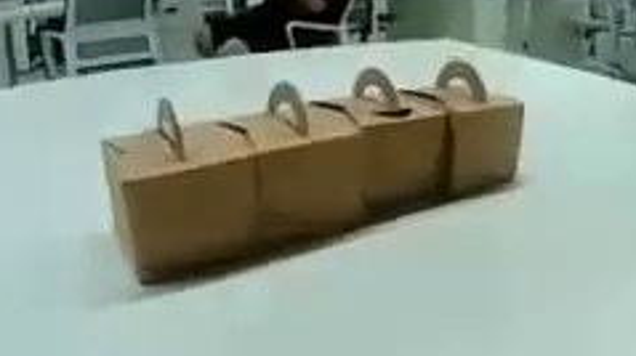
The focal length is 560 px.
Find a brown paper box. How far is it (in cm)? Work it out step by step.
Location: (182, 181)
Endpoints: (171, 108), (196, 268)
Apparent span = sqrt((196 - 171)^2 + (268 - 108)^2) = 162 px
Real span ≈ 11.8 cm
Distance from the camera = focal length * real span / apparent span = 560 * 11.8 / 162 = 40.8 cm
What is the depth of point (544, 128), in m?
0.716
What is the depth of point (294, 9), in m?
2.624
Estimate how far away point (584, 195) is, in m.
0.510
